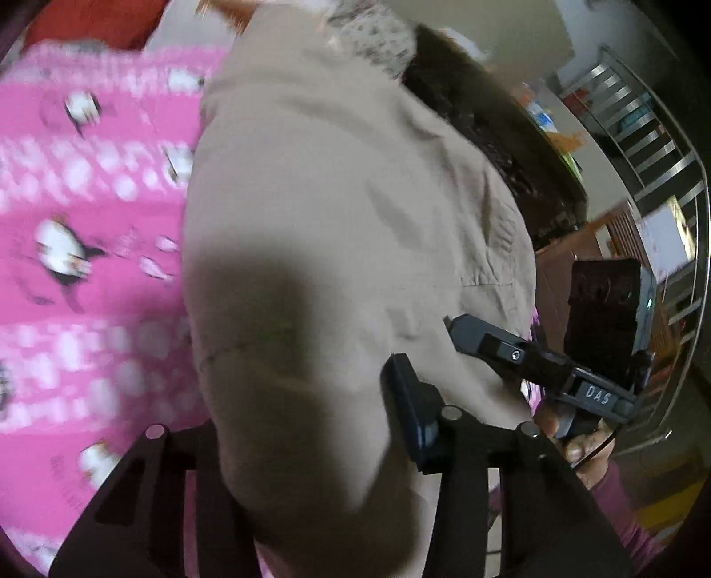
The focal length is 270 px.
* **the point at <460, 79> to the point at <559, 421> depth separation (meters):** 0.549
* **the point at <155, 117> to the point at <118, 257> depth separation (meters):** 0.023
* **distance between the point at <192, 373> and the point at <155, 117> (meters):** 0.195
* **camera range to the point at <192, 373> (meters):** 0.132
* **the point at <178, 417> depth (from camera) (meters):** 0.121
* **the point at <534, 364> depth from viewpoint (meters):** 0.123
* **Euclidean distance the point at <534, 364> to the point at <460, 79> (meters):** 1.012
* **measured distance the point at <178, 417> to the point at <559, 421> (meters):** 0.249
